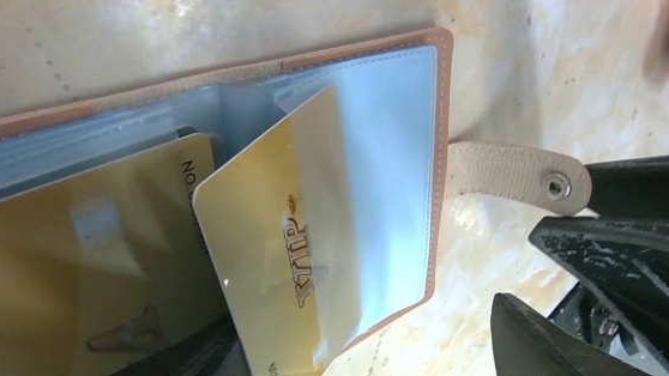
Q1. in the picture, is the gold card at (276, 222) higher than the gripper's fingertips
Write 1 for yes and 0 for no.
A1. 1

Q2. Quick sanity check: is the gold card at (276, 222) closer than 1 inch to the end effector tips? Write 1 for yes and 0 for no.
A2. 0

